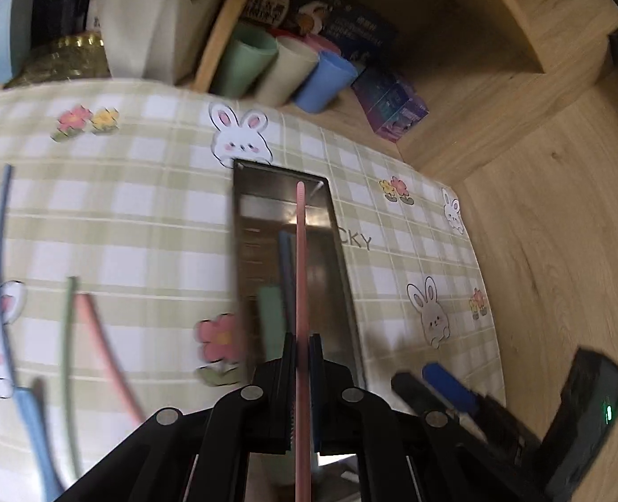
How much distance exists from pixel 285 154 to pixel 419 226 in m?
0.235

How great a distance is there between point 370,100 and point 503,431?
618mm

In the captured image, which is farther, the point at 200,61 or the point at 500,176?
the point at 500,176

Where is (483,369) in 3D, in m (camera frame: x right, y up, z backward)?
(0.296, -0.192, -0.362)

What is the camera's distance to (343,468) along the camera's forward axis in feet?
0.599

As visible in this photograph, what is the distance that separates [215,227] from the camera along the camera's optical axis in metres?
0.229

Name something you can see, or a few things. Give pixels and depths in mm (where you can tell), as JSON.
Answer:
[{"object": "blue chopstick", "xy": [0, 222]}, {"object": "steel tray", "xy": [339, 259], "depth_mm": 231}, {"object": "green chopstick", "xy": [66, 366]}, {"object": "blue spoon", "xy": [31, 414]}, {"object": "flower pot", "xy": [138, 27]}, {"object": "long pink chopstick", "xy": [300, 259]}]

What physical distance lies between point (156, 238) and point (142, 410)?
0.432ft

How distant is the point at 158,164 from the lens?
0.223 metres

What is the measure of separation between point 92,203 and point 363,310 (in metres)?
0.276

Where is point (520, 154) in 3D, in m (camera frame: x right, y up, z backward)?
(0.432, 0.207, -0.413)

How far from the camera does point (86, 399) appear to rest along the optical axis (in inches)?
4.64

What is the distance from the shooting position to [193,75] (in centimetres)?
31.9

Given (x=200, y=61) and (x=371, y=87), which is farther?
(x=371, y=87)

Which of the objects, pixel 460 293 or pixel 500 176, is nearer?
pixel 460 293

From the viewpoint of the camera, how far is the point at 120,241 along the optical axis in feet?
0.586

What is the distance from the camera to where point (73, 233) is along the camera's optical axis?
6.20 inches

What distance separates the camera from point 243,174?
228mm
